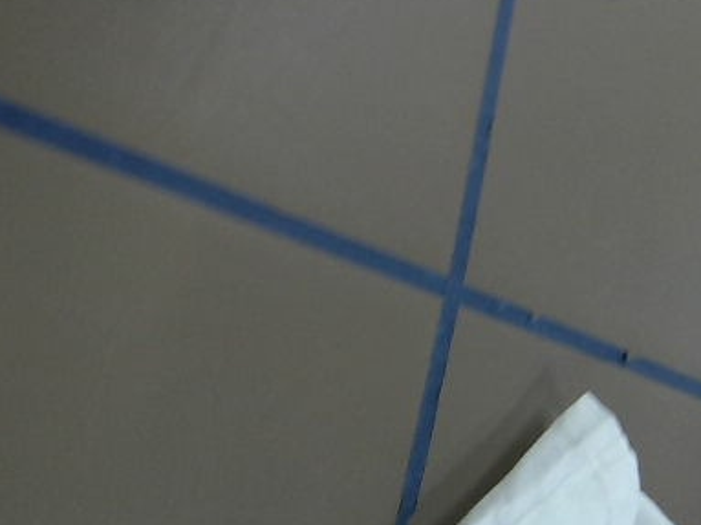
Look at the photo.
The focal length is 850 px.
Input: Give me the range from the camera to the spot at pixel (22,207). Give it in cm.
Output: 26.5 cm
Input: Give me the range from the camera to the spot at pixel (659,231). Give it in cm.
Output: 47.8 cm
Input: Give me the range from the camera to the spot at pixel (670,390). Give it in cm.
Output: 47.8 cm
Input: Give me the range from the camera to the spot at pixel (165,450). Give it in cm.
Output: 29.6 cm
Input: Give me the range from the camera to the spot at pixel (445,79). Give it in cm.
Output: 38.2 cm
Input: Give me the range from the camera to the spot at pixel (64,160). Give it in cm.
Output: 27.4 cm
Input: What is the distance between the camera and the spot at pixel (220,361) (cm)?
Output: 30.8 cm
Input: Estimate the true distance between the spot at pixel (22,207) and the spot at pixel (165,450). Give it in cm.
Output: 9.7 cm
